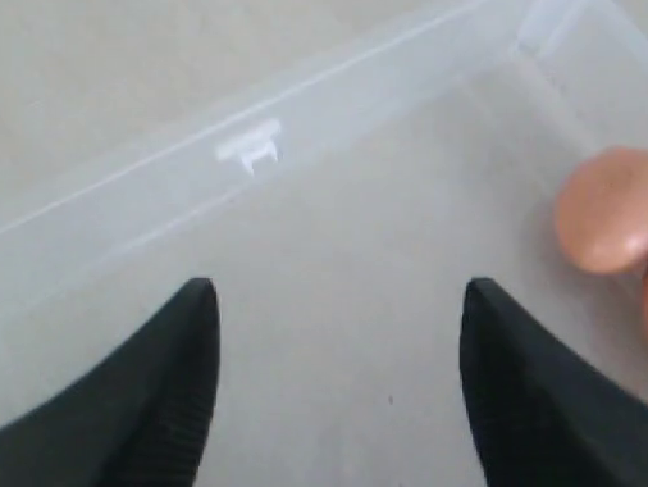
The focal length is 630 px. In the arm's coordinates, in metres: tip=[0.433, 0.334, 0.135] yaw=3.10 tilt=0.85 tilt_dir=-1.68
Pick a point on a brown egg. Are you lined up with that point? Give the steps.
Brown egg: pixel (617, 201)
Where the gripper would land if lowered vertically: (309, 427)
Offset right in the picture: about 0.117 m
Offset up in the picture: about 0.081 m
Picture right, in the arm's axes = (cos(yaw), sin(yaw)) = (cos(3.10), sin(3.10)) = (-0.999, 0.042)
Picture up, in the arm's axes = (-sin(yaw), cos(yaw)) = (-0.042, -0.999)
Move = offset right * picture right + offset up * picture up = 0.117 * (-0.999, 0.042) + 0.081 * (-0.042, -0.999) = (-0.120, -0.076) m
Target = tip + move = (0.433, 0.334) + (-0.120, -0.076) = (0.313, 0.258) m
Length of the move = sqrt((-0.120)^2 + (-0.076)^2) = 0.142 m
Lined up (within 0.02 m)? 0.142 >= 0.02, so no
